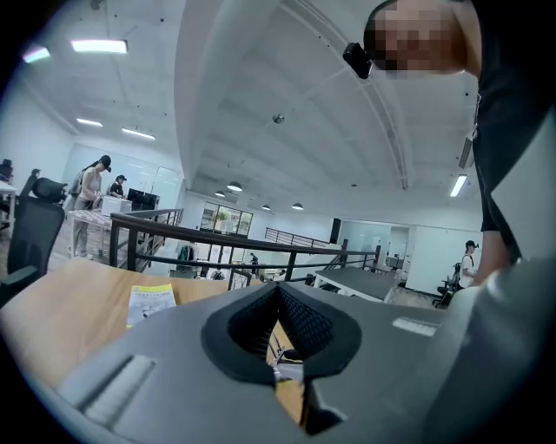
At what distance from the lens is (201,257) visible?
7194 mm

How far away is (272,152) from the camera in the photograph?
163.19 inches

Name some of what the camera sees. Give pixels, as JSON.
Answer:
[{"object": "lamp", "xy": [284, 352]}]

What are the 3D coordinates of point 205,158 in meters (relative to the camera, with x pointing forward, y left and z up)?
(5.111, 3.211, 2.738)

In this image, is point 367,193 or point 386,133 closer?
point 386,133

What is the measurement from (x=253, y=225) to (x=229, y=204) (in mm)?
1748

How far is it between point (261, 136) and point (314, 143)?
4.978 feet

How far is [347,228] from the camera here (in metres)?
6.357

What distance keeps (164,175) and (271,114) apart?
13.381 feet

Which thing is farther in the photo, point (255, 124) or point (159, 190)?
point (159, 190)

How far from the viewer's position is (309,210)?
21.397ft

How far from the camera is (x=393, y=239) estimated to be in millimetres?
4959

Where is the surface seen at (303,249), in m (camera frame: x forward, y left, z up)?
(1.466, -0.299, -0.344)

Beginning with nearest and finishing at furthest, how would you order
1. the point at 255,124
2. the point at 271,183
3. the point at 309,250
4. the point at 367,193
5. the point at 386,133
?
the point at 309,250
the point at 386,133
the point at 255,124
the point at 367,193
the point at 271,183

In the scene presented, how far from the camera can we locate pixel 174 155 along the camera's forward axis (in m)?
3.736

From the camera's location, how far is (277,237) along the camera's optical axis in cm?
710.4

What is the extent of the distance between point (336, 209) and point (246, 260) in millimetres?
5808

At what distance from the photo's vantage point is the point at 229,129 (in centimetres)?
323.3
